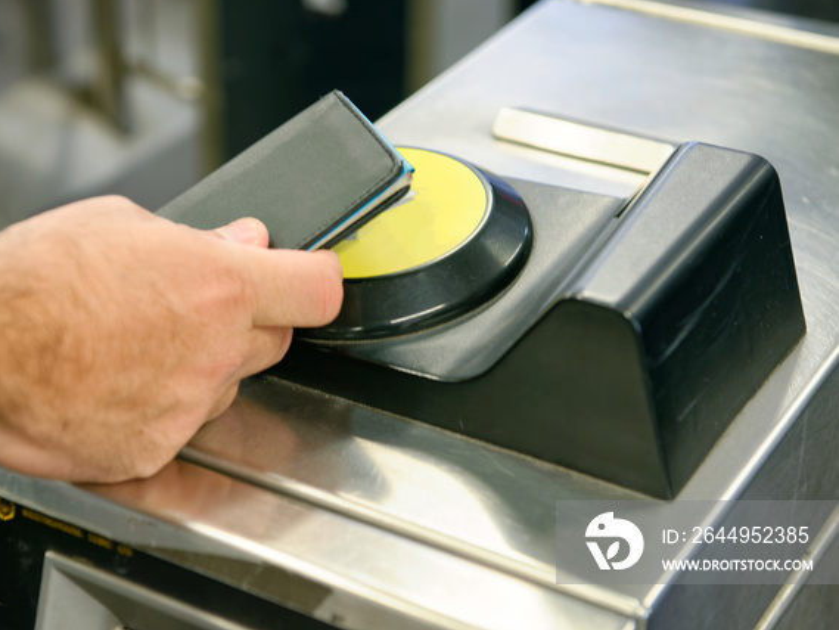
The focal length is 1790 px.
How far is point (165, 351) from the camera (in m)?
0.567
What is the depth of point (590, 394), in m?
0.558
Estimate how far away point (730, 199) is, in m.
0.582
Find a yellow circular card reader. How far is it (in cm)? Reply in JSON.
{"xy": [431, 251], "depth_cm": 60.9}
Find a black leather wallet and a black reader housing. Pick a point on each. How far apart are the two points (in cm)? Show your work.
Black leather wallet: pixel (303, 179), depth ~ 60.3 cm
Black reader housing: pixel (611, 334), depth ~ 54.4 cm
Offset across the image ~ 10.8 cm
Depth offset = 60.3 - 54.4 = 5.9 cm
Distance = sqrt(offset across the image**2 + depth offset**2) = sqrt(10.8**2 + 5.9**2) = 12.3 cm
